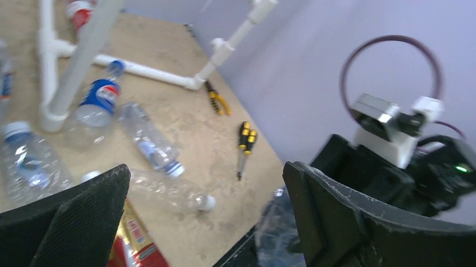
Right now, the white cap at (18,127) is 36 cm from the gripper tips.
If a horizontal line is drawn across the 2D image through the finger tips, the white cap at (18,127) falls above it.
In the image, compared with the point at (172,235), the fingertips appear higher.
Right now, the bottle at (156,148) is 39 cm from the gripper tips.
